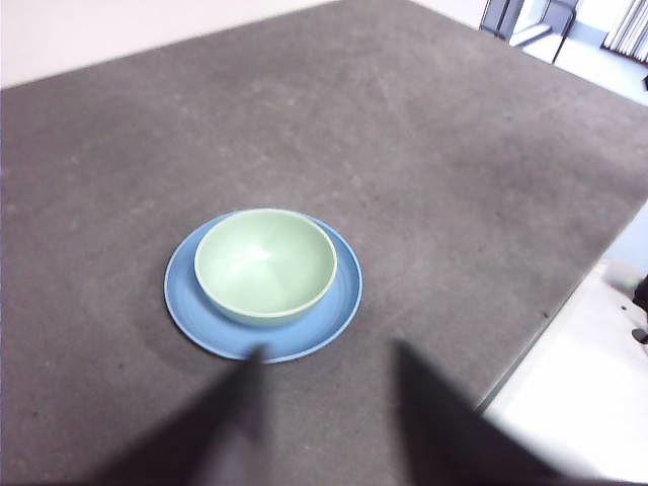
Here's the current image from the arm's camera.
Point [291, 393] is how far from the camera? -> 418 millimeters
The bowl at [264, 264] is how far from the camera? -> 512 millimeters
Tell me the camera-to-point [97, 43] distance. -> 768 millimeters
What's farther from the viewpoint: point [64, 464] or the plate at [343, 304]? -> the plate at [343, 304]
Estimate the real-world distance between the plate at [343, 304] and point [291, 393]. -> 108 millimeters
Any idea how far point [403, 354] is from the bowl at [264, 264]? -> 178 millimeters
